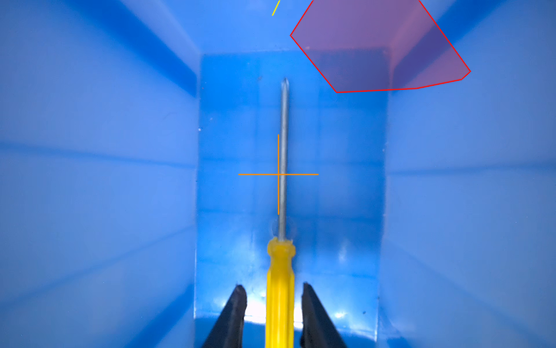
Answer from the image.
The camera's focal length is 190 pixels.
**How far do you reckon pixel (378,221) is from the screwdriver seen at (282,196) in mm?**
63

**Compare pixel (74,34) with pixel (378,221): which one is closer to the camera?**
pixel (74,34)

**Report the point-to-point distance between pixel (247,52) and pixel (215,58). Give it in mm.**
23

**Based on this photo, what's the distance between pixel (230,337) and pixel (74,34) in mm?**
107

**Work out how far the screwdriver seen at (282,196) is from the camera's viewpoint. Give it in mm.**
129

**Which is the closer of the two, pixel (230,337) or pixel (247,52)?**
pixel (230,337)

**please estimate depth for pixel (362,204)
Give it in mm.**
125

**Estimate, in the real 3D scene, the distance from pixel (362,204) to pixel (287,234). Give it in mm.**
52

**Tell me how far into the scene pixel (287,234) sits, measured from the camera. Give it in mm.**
132

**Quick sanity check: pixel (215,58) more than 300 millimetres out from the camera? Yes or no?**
no

